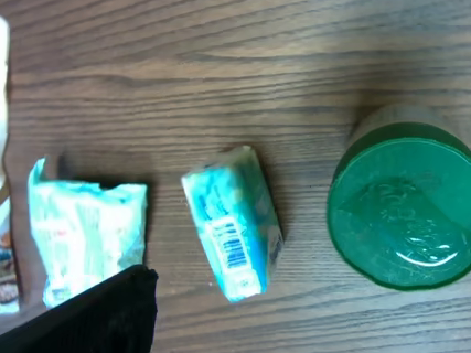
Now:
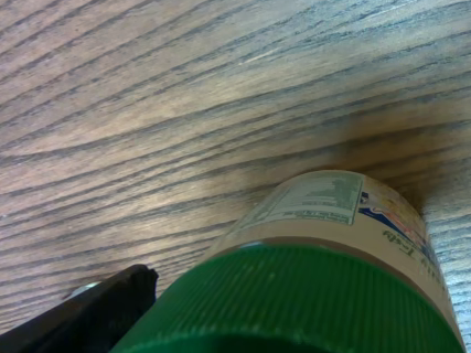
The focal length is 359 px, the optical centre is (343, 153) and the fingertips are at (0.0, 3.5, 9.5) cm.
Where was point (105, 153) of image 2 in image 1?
[273, 66]
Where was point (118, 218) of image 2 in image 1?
[270, 109]
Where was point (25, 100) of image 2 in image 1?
[229, 22]
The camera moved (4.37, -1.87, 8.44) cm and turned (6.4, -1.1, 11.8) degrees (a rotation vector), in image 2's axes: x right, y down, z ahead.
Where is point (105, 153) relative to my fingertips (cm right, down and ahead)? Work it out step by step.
Same point in image 1: (273, 66)
Lens distortion: small
Without the rotation = (273, 66) rotated by (-6.4, 1.1, -11.8) degrees = (269, 122)
Parallax in x = 269 - 105 = 164 px
Pixels from centre = 269 - 343 = -74 px
Depth = (focal length * move right - pixels from centre * move ahead) / parallax = (359 * 4.37 - (-74) * 8.44) / 164 = (1568.83 - (-624.56)) / 164 = 2193.39 / 164 = 13.4 cm
Right of the camera = (x - centre x) * depth / focal length = (105 - 343) * 13.4 / 359 = -8.9 cm
Down from the camera = (y - centre y) * depth / focal length = (153 - 153) * 13.4 / 359 = 0.0 cm
From the fingertips = (right, down, depth) - fingertips = (-8.9, 0.0, 13.4) - (0.0, 3.5, 9.5) = (-8.9, -3.5, 3.9) cm
Between the fingers? no
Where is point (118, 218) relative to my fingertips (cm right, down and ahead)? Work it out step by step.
Same point in image 1: (270, 109)
Lens distortion: small
Without the rotation = (270, 109) rotated by (-6.4, 1.1, -11.8) degrees = (274, 164)
Parallax in x = 274 - 118 = 156 px
Pixels from centre = 274 - 343 = -69 px
Depth = (focal length * move right - pixels from centre * move ahead) / parallax = (359 * 4.37 - (-69) * 8.44) / 156 = (1568.83 - (-582.36)) / 156 = 2151.19 / 156 = 13.8 cm
Right of the camera = (x - centre x) * depth / focal length = (118 - 343) * 13.8 / 359 = -8.6 cm
Down from the camera = (y - centre y) * depth / focal length = (218 - 153) * 13.8 / 359 = 2.5 cm
From the fingertips = (right, down, depth) - fingertips = (-8.6, 2.5, 13.8) - (0.0, 3.5, 9.5) = (-8.6, -1.0, 4.3) cm
Between the fingers? no
